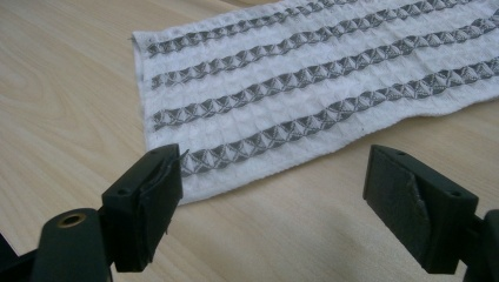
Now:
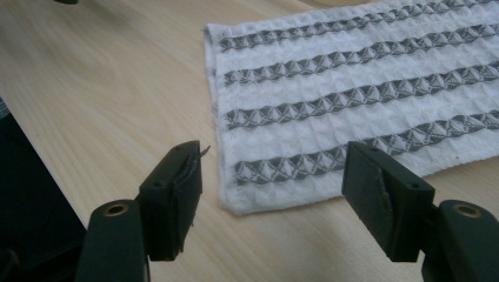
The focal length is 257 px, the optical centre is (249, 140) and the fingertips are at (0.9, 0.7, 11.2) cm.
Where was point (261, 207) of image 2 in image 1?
[187, 199]
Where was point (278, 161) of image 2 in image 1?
[201, 153]
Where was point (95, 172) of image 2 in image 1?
[23, 188]
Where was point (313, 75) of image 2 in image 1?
[237, 70]
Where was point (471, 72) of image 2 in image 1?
[377, 52]
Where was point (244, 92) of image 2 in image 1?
[170, 93]
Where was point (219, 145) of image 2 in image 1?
[146, 145]
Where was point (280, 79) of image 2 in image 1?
[205, 77]
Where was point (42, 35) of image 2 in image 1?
out of view
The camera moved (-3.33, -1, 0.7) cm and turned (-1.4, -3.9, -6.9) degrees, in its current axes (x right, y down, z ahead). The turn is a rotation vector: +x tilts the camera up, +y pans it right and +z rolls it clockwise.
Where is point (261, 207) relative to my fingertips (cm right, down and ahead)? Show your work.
Match in image 1: (187, 199)
Lens distortion: small
With the camera's turn undone = (187, 199) rotated by (1.4, 3.9, 6.9) degrees = (199, 185)
Parallax in x = 199 - 261 = -62 px
Pixels from centre = 199 - 249 = -50 px
Depth = (focal length × move right - pixels from centre × move ahead) / parallax = (257 × (-3.33) - (-50) × 0.7) / (-62) = (-855.81 - (-35)) / (-62) = -820.81 / (-62) = 13.2 cm
Right of the camera = (x - centre x) × depth / focal length = (261 - 249) × 13.2 / 257 = 0.6 cm
Down from the camera = (y - centre y) × depth / focal length = (207 - 140) × 13.2 / 257 = 3.4 cm
Offset = (right, down, depth) - fingertips = (0.6, 3.4, 13.2) - (0.9, 0.7, 11.2) = (-0.3, 2.7, 2.0) cm
Between the fingers? no
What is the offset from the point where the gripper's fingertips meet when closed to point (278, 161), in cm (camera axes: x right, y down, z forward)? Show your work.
Match in image 1: (201, 153)
Lens distortion: small
With the camera's turn undone = (201, 153) rotated by (1.4, 3.9, 6.9) degrees = (218, 142)
Parallax in x = 218 - 278 = -60 px
Pixels from centre = 218 - 249 = -31 px
Depth = (focal length × move right - pixels from centre × move ahead) / parallax = (257 × (-3.33) - (-31) × 0.7) / (-60) = (-855.81 - (-21.7)) / (-60) = -834.11 / (-60) = 13.9 cm
Right of the camera = (x - centre x) × depth / focal length = (278 - 249) × 13.9 / 257 = 1.6 cm
Down from the camera = (y - centre y) × depth / focal length = (161 - 140) × 13.9 / 257 = 1.1 cm
Offset = (right, down, depth) - fingertips = (1.6, 1.1, 13.9) - (0.9, 0.7, 11.2) = (0.7, 0.4, 2.7) cm
Between the fingers? no
